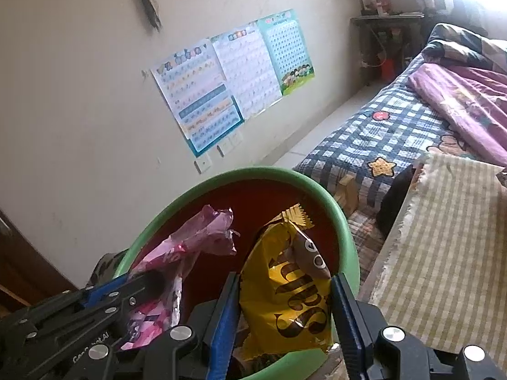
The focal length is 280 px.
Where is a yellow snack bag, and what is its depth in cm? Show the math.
Location: (285, 276)
Opposite edges: (283, 212), (286, 352)
Span in the image = sqrt((286 - 283)**2 + (352 - 212)**2) = 140 px
Physical span ~ 6.3 cm
Depth = focal length * physical span / span in the image = 280 * 6.3 / 140 = 12.6 cm
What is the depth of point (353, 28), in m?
2.185
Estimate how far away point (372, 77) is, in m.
2.465
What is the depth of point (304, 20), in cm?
173.0
